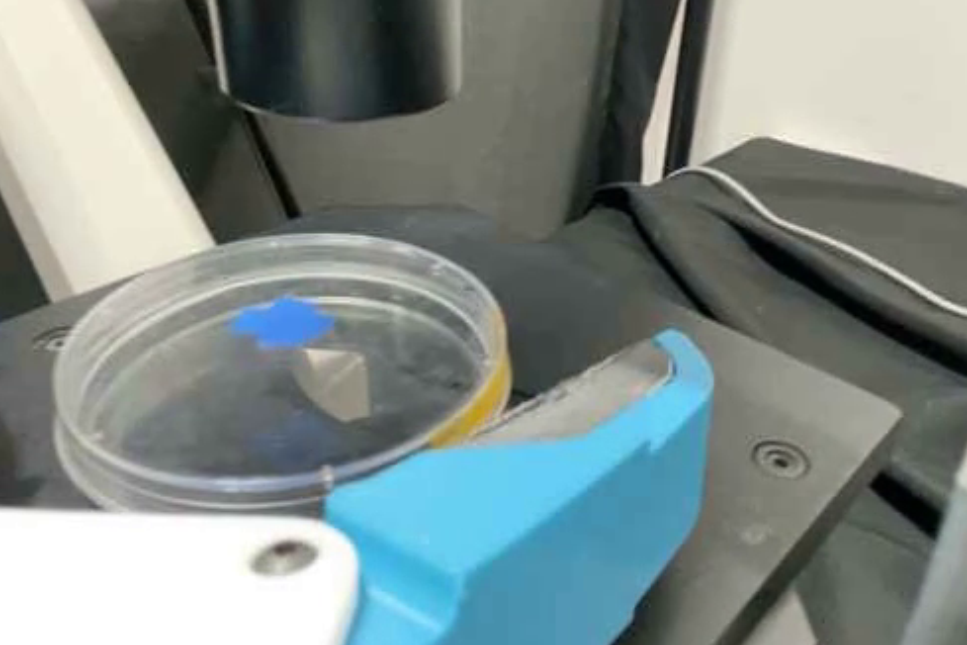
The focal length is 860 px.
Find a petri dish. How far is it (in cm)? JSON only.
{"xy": [250, 376], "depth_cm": 18.2}
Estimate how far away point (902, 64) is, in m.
0.830
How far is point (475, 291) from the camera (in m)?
0.207
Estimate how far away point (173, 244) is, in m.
0.269
